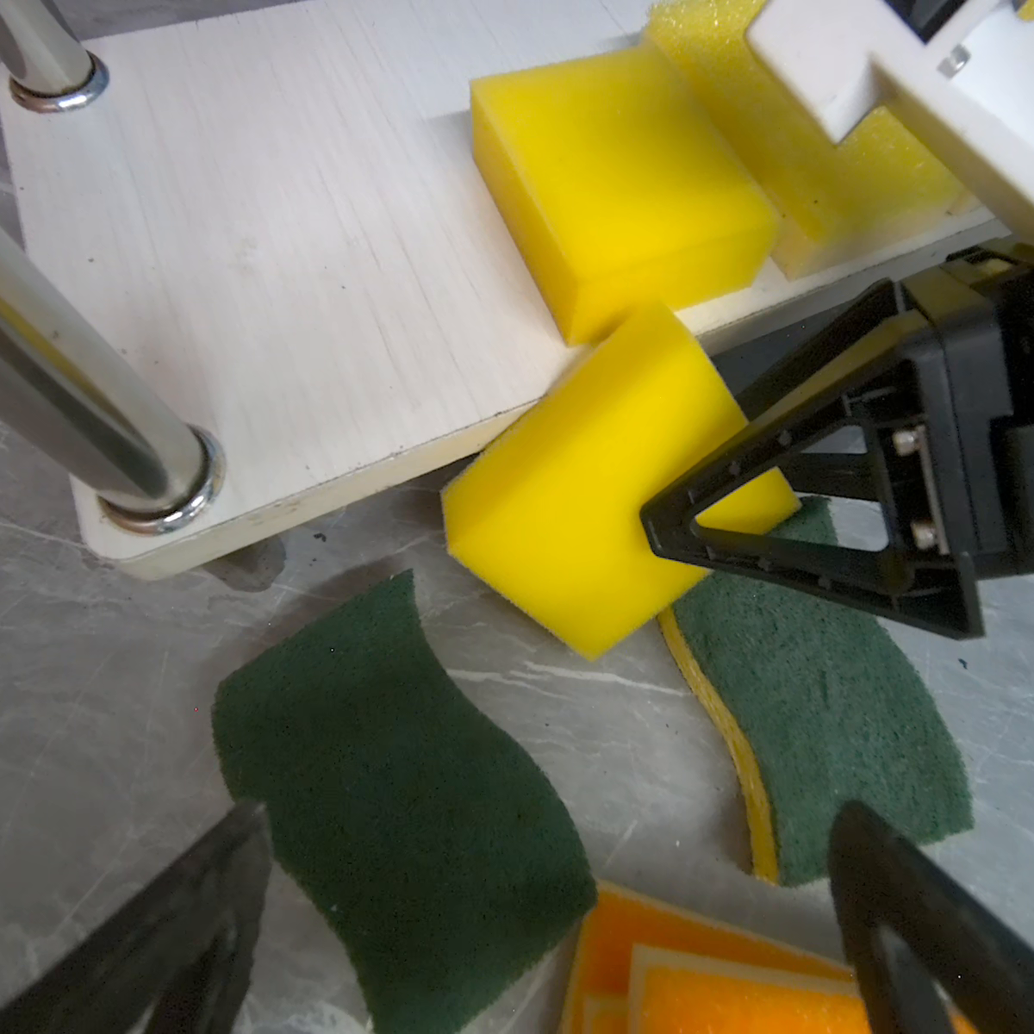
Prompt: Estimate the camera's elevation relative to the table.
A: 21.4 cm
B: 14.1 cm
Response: A: 21.4 cm

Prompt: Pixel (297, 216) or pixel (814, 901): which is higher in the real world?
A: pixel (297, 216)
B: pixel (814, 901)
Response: A: pixel (297, 216)

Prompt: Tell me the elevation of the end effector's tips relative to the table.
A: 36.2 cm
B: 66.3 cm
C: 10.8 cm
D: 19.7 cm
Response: C: 10.8 cm

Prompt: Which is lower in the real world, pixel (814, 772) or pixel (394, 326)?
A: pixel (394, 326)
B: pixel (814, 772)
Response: B: pixel (814, 772)

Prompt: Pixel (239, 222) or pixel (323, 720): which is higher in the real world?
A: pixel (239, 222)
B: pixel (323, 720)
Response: A: pixel (239, 222)

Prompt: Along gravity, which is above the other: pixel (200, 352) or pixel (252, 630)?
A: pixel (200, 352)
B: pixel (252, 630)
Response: A: pixel (200, 352)

